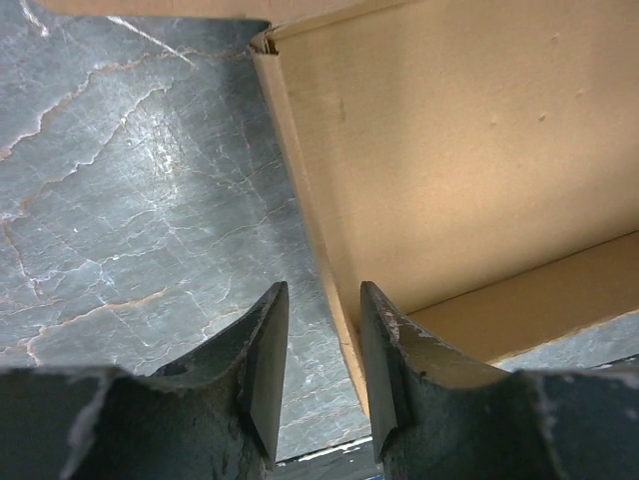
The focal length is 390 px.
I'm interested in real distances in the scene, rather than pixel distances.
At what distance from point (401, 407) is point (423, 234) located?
17.1cm

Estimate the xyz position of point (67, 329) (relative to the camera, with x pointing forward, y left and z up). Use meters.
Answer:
(0.208, 0.140, -0.049)

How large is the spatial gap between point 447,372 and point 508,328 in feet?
0.592

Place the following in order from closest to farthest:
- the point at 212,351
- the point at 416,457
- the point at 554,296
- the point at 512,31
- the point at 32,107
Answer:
the point at 416,457 → the point at 212,351 → the point at 32,107 → the point at 512,31 → the point at 554,296

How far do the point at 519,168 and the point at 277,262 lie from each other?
0.149 metres

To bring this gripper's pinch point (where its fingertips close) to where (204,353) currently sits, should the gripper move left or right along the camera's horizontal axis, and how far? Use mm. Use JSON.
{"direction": "left", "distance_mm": 24}

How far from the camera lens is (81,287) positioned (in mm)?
199

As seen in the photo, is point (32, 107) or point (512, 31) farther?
point (512, 31)

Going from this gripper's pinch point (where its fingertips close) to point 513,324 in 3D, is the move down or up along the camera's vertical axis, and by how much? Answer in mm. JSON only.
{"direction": "down", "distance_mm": 31}

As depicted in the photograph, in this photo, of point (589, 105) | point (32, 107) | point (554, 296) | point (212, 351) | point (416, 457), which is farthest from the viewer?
point (554, 296)

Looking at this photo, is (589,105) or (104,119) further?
(589,105)

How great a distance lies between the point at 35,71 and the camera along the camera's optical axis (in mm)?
151

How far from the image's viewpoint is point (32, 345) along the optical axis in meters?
0.208

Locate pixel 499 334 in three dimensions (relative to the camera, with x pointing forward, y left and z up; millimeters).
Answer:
(223, -100, -55)

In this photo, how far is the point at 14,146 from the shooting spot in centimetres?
16.1

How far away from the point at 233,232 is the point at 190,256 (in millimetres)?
26

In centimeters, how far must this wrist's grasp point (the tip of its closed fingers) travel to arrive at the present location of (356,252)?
7.9

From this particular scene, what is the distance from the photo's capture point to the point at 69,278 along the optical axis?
195mm

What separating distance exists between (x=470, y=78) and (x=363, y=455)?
0.985ft

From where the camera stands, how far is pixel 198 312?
0.223m

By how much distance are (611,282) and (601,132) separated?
0.092 metres

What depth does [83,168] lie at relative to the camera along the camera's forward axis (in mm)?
172

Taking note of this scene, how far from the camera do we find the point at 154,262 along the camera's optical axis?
7.92 inches

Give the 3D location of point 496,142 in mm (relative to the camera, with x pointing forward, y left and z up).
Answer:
(211, -93, 53)

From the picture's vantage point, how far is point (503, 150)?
8.45 inches

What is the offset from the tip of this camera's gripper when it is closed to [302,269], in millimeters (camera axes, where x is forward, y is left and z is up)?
(75, 11, 2)

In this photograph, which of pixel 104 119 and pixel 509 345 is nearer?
pixel 104 119
